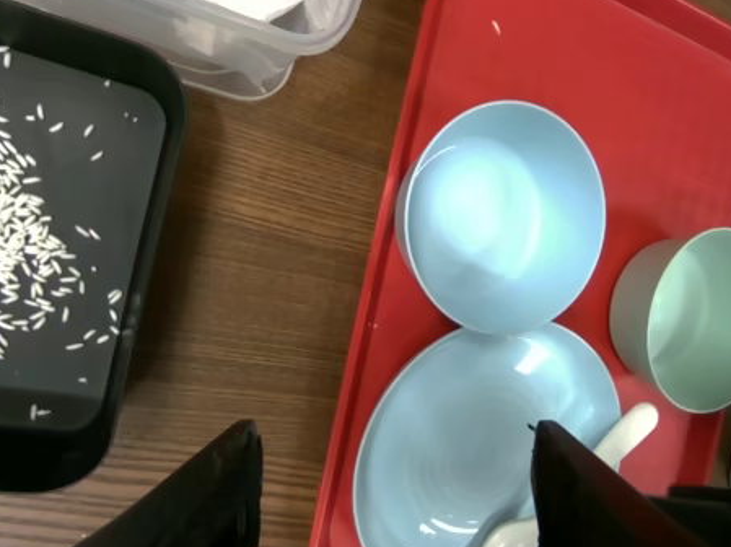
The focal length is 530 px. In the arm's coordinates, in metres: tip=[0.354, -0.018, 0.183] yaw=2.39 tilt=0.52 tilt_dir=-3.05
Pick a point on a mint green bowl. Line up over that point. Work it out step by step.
Mint green bowl: pixel (695, 292)
Spot straight below the gripper: (266, 297)
Error right in the picture ≈ 0.305 m
Error up in the picture ≈ -0.009 m
Picture right, in the arm's axes = (cos(yaw), sin(yaw)) = (cos(2.39), sin(2.39)) = (-0.731, 0.683)
Picture up, in the arm's axes = (-sin(yaw), cos(yaw)) = (-0.683, -0.731)
Move = error right × picture right + error up × picture up = 0.305 × (-0.731, 0.683) + (-0.009) × (-0.683, -0.731) = (-0.217, 0.215) m
Target = tip + move = (0.354, -0.018) + (-0.217, 0.215) = (0.137, 0.197) m
Length of the move = √((-0.217)² + 0.215²) = 0.305 m
Lined up before moving (within 0.02 m)? 0.305 ≥ 0.02, so no
